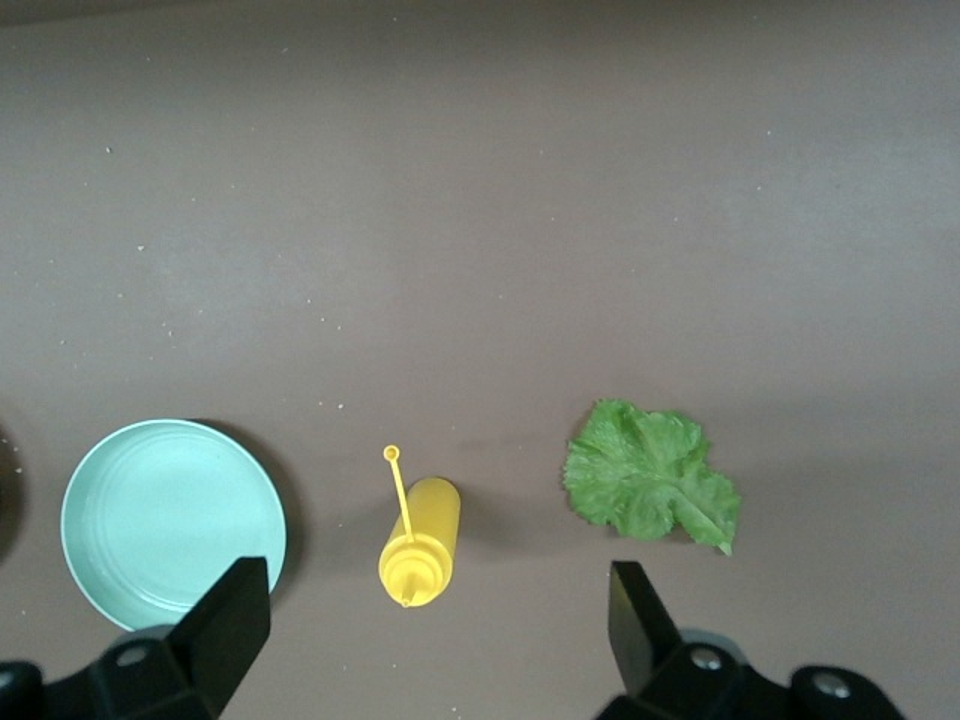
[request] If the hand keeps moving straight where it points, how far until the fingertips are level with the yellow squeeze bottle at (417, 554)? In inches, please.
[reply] 7.5 in.
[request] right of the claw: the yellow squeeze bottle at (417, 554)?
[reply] No.
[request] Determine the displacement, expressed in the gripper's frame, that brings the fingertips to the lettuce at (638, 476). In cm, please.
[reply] Right 14.5 cm / down 7.5 cm / forward 32.1 cm.
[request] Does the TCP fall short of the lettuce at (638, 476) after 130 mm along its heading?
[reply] Yes.
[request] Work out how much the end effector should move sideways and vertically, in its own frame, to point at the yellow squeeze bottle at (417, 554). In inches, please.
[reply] Left 1.1 in / down 3.3 in.
